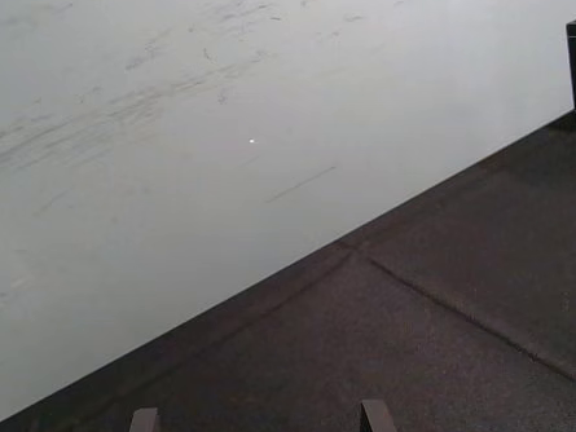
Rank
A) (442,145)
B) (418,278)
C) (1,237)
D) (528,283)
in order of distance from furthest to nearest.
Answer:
(442,145), (1,237), (418,278), (528,283)

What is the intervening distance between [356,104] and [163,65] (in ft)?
0.846

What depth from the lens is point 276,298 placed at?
0.534m

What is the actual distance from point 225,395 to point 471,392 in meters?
0.198

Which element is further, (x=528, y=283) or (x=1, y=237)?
(x=1, y=237)

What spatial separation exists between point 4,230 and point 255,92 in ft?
1.136

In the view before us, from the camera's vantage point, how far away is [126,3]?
569 mm

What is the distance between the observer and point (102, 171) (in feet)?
1.969

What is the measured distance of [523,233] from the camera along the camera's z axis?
1.506 feet

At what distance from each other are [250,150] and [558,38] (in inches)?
19.53

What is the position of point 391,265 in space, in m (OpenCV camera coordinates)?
(0.099, 0.048, 0.505)

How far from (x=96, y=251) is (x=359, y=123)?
0.383 m

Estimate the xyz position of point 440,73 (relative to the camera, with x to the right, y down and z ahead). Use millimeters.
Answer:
(209, -197, 733)

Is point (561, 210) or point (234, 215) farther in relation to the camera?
point (234, 215)

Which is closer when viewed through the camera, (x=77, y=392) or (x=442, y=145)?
(x=77, y=392)

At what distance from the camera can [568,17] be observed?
79.0cm

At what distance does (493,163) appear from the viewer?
0.601 meters

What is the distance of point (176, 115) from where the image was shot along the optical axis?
61.5 centimetres

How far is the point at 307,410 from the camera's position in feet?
1.236

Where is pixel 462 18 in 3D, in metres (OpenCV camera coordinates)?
(0.235, -0.268, 0.723)

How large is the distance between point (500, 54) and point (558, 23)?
0.346 ft

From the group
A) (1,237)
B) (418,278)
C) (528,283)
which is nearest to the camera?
(528,283)

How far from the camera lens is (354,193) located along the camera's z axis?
2.390 ft
